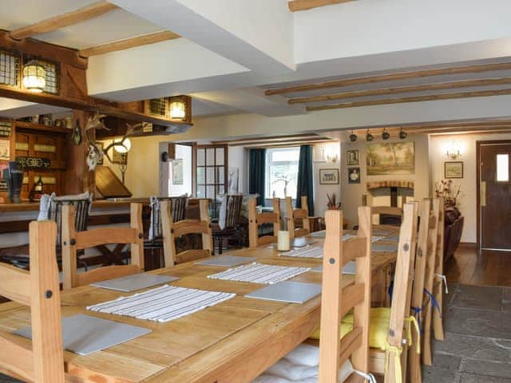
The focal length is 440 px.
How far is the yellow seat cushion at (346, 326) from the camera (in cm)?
199.2
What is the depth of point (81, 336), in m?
1.169
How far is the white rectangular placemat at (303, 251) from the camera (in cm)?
273.2
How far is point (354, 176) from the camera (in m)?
9.617
